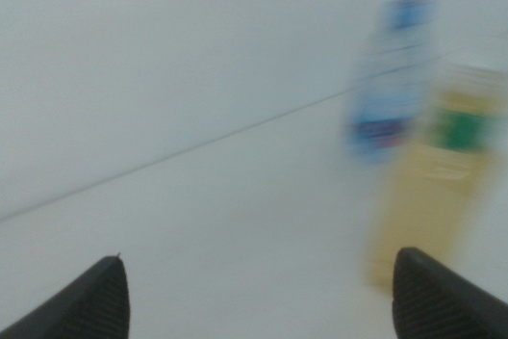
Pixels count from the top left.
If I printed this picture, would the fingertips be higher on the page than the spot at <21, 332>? yes
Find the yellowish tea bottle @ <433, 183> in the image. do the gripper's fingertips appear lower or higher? lower
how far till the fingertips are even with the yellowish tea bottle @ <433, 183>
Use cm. 18.7
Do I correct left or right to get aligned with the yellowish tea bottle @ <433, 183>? right
